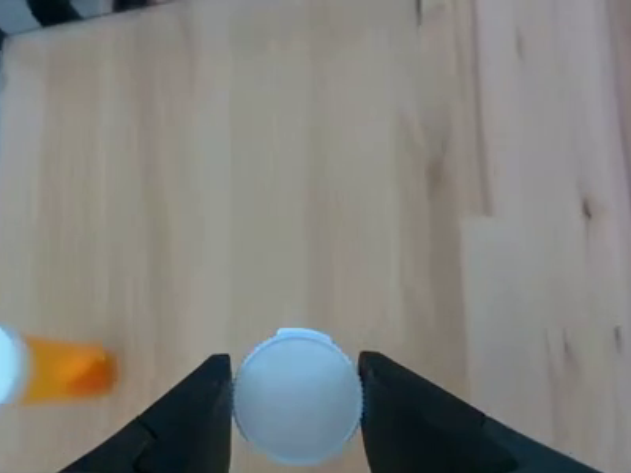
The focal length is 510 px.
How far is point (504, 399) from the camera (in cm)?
29.7
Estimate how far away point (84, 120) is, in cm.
22.9
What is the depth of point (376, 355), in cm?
10.6
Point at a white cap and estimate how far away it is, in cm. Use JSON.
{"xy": [298, 394], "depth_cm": 9.9}
